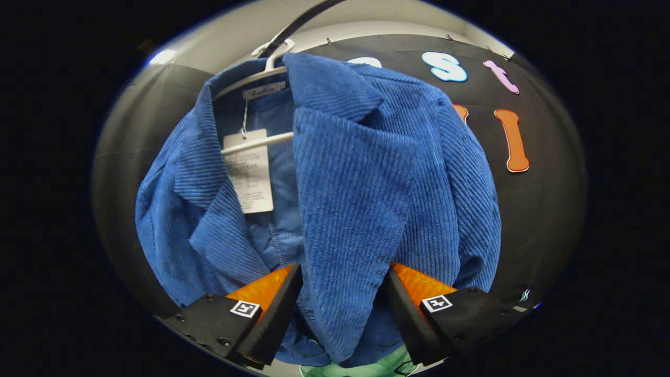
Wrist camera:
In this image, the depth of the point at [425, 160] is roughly 12 cm.
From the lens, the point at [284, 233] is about 17 cm away.
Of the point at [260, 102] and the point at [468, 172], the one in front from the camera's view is the point at [468, 172].
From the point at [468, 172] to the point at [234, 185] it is 22 cm.
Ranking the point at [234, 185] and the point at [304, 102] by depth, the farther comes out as the point at [234, 185].
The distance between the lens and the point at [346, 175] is 10 cm.
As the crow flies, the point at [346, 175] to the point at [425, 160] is 7 cm.
